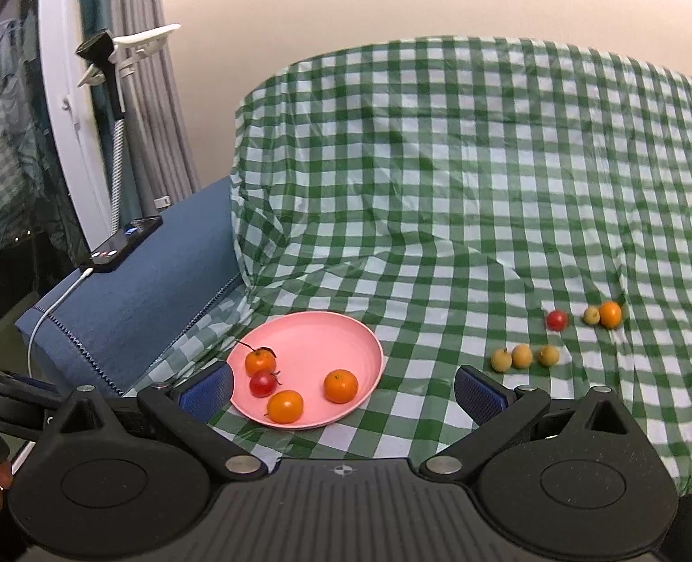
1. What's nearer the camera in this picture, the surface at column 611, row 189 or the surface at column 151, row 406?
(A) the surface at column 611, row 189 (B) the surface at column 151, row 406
(B)
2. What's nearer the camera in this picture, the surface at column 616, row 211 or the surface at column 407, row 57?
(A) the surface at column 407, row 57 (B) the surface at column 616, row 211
(B)
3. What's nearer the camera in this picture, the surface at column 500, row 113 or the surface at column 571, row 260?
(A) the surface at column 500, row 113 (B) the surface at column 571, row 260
(B)
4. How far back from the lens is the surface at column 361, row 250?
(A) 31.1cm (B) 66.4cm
(B)
